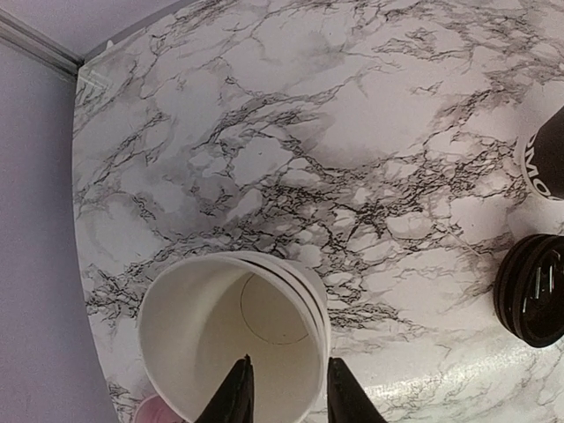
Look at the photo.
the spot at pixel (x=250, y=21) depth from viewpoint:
284 millimetres.
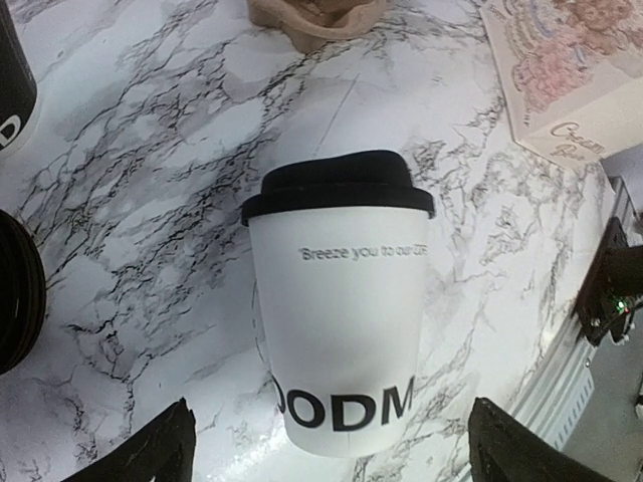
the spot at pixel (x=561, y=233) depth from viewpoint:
298 millimetres.
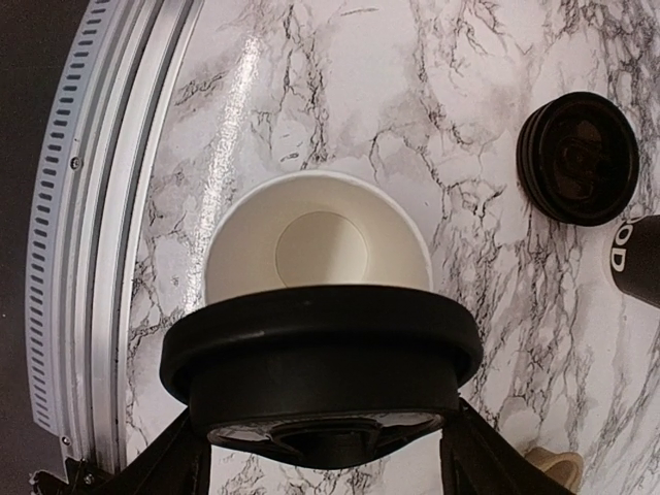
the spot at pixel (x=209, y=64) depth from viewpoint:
229 millimetres.
